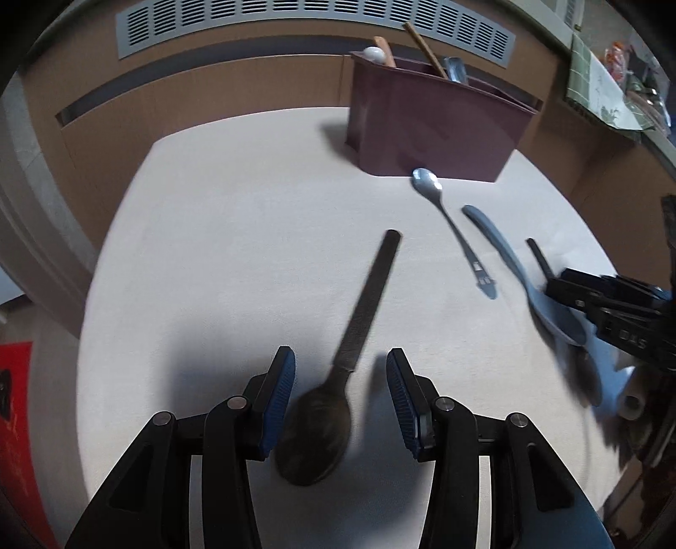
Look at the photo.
Which is closer to where the photo was taken from, the point at (315, 352) or the point at (532, 287)? the point at (315, 352)
how far is the dark spoon at (338, 393) from the point at (356, 220) in real life 4.8 in
Give the depth of the point at (356, 220) relative to the camera. 7.3 in
How far is the dark spoon at (338, 393) from where the picture was taken? 4.7 in
Quick check: how far is the point at (532, 287) from the point at (400, 504)? 7.2 in
Depth of the point at (140, 405) from the viewer? 3.9 in
Depth of the point at (264, 487) from the viewer? 3.5 in
